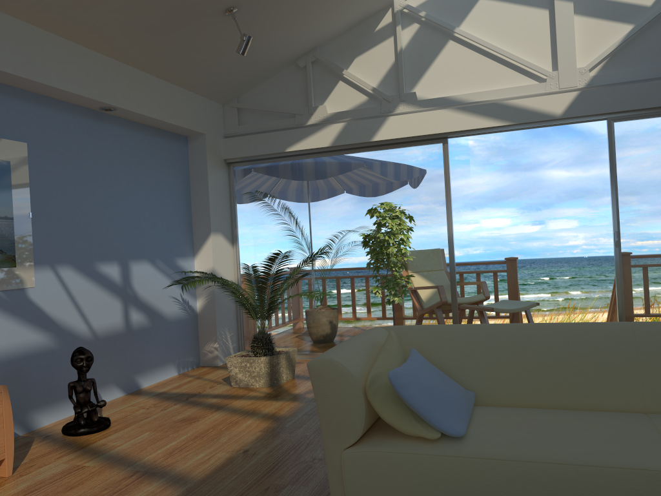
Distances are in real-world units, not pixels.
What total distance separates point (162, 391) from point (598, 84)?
4.24 meters

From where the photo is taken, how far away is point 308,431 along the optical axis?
332 centimetres

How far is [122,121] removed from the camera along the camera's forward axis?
4.62m

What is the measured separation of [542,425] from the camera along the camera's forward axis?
2.11 m

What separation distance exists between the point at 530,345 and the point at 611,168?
2681 mm

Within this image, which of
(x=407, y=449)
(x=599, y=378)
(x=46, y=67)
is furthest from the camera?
(x=46, y=67)

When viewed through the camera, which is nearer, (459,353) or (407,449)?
(407,449)

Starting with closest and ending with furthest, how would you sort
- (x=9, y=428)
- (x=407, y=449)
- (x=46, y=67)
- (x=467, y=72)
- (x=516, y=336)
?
(x=407, y=449) < (x=516, y=336) < (x=9, y=428) < (x=46, y=67) < (x=467, y=72)

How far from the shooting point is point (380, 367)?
7.26ft

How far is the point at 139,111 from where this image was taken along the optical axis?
451 centimetres

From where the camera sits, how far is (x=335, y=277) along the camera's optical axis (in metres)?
5.45

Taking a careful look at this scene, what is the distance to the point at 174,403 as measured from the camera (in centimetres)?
412

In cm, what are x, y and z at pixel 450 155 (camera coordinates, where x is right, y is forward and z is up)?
(237, 1134, 184)

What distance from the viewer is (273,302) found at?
4.58 m

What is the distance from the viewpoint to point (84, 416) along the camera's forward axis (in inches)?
154

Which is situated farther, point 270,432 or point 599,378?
point 270,432

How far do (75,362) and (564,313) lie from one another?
9473 millimetres

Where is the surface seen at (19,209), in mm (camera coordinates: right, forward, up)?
(-1978, 3643, 244)

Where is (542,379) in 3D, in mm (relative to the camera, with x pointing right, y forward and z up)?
(905, 2442, -560)

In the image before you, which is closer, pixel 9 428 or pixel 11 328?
pixel 9 428

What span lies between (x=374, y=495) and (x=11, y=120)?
3184 millimetres

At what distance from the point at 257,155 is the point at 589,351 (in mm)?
3885

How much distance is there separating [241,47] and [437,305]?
2727mm
